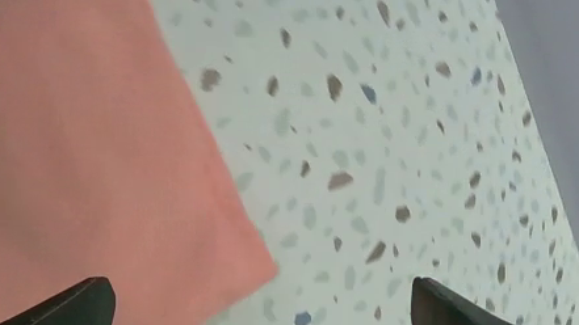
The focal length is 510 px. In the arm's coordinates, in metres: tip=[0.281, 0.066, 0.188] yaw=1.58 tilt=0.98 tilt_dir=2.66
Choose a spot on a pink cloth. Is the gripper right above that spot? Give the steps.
Pink cloth: at (38, 152)
Where the gripper would land: (101, 242)
Offset right in the picture ≈ -0.032 m
Offset up in the picture ≈ 0.046 m
Picture right, in the arm's axes = (cos(yaw), sin(yaw)) = (cos(1.58), sin(1.58)) = (-0.009, 1.000)
Picture up, in the arm's axes = (-sin(yaw), cos(yaw)) = (-1.000, -0.009)
Move = offset right * picture right + offset up * picture up = -0.032 * (-0.009, 1.000) + 0.046 * (-1.000, -0.009) = (-0.046, -0.032) m
New position = tip + move = (0.281, 0.066) + (-0.046, -0.032) = (0.235, 0.034) m
Distance to move = sqrt((-0.046)^2 + (-0.032)^2) = 0.056 m
Lined up (within 0.02 m)? 0.056 >= 0.02, so no
